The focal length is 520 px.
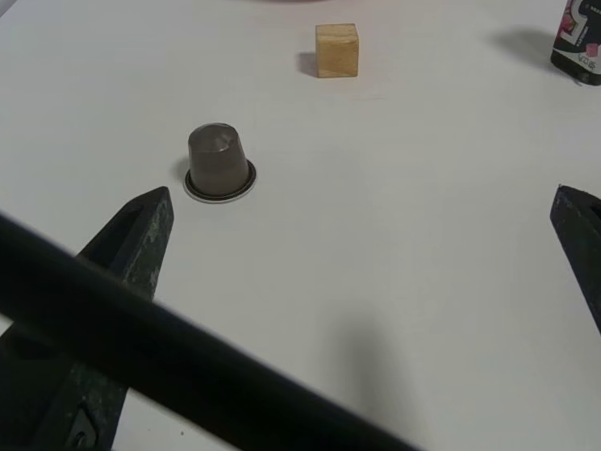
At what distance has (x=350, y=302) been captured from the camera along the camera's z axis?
209 millimetres

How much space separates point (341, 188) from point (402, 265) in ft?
0.18

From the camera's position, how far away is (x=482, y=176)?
0.845ft

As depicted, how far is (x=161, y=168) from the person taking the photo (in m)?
0.27

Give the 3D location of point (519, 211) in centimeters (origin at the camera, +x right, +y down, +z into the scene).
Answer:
(10.3, -0.6, 24.0)

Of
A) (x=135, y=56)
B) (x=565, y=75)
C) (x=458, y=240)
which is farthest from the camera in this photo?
(x=135, y=56)

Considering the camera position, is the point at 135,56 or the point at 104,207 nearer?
the point at 104,207

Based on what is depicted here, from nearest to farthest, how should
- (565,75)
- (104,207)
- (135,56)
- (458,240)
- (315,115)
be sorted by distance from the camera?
(458,240)
(104,207)
(315,115)
(565,75)
(135,56)

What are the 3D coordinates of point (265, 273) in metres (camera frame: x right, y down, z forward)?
(-0.015, 0.020, 0.221)

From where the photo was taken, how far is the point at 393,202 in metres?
0.25

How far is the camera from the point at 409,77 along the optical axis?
32.4cm

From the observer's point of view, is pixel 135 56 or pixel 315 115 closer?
pixel 315 115

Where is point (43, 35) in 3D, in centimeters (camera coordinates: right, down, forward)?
(-18.6, -13.8, 38.0)

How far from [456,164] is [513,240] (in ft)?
0.18

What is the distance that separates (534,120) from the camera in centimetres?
28.8

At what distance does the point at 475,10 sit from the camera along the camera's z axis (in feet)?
1.27

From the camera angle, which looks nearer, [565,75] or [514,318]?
[514,318]

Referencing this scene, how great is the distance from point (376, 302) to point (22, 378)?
15.3 cm

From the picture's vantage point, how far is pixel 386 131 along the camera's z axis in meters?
0.29

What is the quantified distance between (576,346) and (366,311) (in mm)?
79

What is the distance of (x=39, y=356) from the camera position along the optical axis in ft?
0.24

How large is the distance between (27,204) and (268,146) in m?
0.12

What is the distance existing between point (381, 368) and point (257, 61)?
231mm
